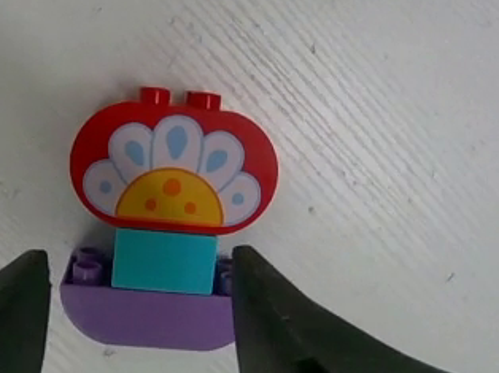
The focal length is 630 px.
the teal brick at [164, 262] how wide
I need it in m.
About 0.019 meters.

How long is the teal brick at [164, 262], measured along its longest visible side? I need it in m.
About 0.030 meters.

What is the true 3D distance from the purple lego at [112, 315] to the teal brick at [164, 262]? I need it in m.
About 0.028 meters.

